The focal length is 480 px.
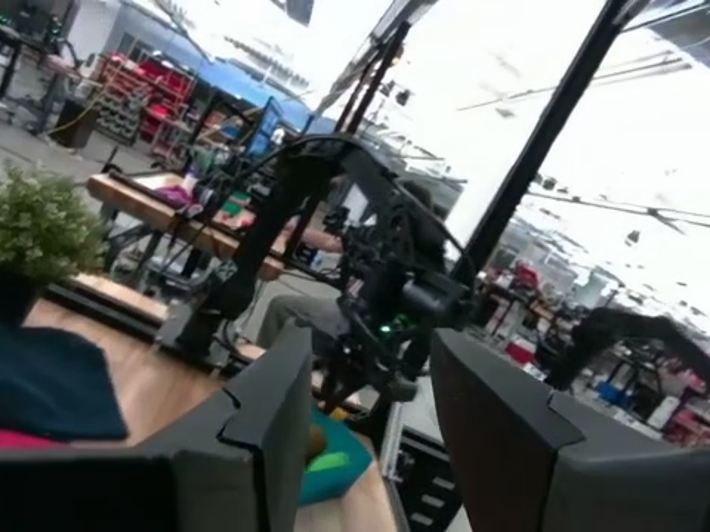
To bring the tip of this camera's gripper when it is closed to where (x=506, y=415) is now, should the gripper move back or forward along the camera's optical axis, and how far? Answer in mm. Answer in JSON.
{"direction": "back", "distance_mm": 38}

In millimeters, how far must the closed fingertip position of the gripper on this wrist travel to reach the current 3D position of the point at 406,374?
466

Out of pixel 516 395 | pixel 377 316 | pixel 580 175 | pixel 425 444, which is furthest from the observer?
pixel 580 175

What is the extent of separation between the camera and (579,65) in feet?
2.500

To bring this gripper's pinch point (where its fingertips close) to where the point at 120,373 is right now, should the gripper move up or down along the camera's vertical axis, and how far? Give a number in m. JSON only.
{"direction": "down", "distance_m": 0.135}

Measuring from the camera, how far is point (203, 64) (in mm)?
4756

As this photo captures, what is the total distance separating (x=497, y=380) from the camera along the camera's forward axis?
0.080 m

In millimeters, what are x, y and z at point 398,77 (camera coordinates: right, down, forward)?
(414, -1821, 4656)

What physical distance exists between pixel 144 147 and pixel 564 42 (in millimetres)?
3898

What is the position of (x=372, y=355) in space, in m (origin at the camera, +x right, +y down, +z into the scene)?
(0.019, 0.106, 0.571)

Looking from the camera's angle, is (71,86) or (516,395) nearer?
(516,395)

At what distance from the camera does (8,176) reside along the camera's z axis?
1.898ft

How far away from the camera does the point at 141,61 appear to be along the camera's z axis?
15.476 ft

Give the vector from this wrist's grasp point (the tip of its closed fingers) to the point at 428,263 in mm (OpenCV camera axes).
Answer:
(84, -23, 492)

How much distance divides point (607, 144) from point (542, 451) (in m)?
4.849

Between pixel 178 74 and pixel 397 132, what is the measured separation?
2264 millimetres

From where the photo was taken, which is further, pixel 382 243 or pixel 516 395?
pixel 382 243

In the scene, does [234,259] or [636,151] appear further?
[636,151]

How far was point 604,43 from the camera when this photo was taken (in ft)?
2.460

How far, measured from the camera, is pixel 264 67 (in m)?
4.750

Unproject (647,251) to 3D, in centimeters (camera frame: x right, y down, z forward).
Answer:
(267.6, -12.8, 448.3)

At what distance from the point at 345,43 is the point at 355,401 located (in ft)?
14.406

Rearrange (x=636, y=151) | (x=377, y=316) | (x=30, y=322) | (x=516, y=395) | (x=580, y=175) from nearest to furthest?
(x=516, y=395)
(x=377, y=316)
(x=30, y=322)
(x=636, y=151)
(x=580, y=175)

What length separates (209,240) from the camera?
72.56 inches

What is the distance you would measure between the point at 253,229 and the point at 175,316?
236 millimetres

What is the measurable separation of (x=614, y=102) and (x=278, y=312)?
3.871 m

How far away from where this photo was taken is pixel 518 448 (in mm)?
68
